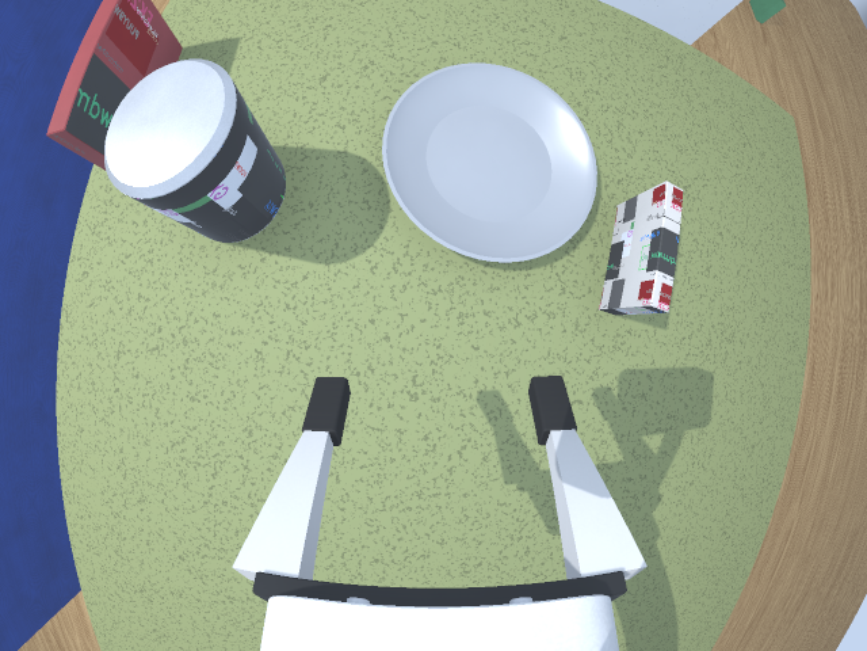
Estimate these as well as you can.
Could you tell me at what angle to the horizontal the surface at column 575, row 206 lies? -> 31 degrees.
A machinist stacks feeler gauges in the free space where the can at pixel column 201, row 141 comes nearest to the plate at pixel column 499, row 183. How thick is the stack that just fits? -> 6.6 cm.
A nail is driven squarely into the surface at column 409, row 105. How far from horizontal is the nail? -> 57 degrees.
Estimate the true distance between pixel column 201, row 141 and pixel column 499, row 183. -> 19.1 cm.
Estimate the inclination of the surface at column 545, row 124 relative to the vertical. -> 66 degrees.
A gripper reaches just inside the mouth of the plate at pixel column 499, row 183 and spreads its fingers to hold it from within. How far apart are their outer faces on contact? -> 14.6 cm.
